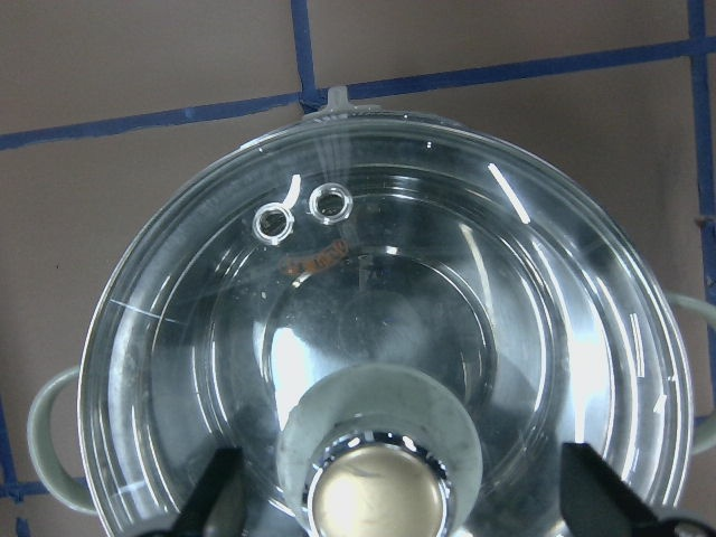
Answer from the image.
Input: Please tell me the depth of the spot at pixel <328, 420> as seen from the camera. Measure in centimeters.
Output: I'd say 16.5 cm.
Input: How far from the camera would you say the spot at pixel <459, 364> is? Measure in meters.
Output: 0.304 m or so.
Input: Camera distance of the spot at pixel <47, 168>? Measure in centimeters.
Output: The camera is 34.0 cm from the spot at pixel <47, 168>.
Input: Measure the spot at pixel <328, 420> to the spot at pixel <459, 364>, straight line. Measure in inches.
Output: Just about 6.1 in.
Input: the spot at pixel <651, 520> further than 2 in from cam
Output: yep
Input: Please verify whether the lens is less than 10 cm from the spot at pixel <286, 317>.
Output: nope
